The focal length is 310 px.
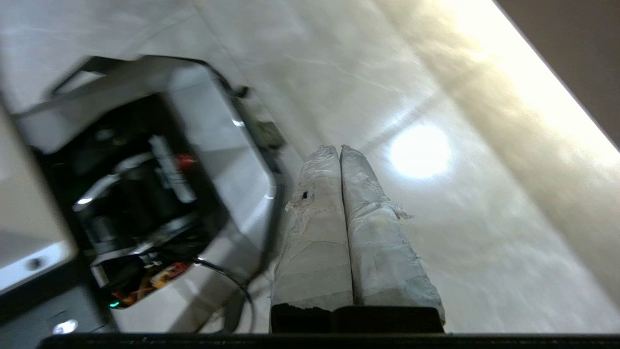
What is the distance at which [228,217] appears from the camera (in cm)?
50.4

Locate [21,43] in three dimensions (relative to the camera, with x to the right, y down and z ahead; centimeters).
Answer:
(-77.3, -35.2, 82.6)

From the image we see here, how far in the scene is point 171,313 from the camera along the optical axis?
506 millimetres

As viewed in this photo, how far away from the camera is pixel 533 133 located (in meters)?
0.61

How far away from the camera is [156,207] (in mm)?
527

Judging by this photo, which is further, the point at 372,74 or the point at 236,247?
the point at 372,74

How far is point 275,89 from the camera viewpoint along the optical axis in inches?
28.48

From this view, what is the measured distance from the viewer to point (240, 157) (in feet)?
1.62

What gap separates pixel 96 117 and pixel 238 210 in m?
0.30

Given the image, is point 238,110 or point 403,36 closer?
point 238,110

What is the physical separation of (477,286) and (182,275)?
0.58 m

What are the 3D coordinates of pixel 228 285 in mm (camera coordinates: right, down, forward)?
(-136, 180, 513)

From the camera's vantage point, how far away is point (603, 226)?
23.30 inches

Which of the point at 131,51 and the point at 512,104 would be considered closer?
the point at 512,104

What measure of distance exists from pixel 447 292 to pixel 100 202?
693mm

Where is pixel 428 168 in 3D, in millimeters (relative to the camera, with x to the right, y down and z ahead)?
(246, -16, 654)

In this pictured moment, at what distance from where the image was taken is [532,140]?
60.8 centimetres

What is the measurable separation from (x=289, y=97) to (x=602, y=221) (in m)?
0.67

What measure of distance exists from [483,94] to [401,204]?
27.7cm

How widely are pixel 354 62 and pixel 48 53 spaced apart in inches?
31.85

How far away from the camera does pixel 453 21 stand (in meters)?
0.63
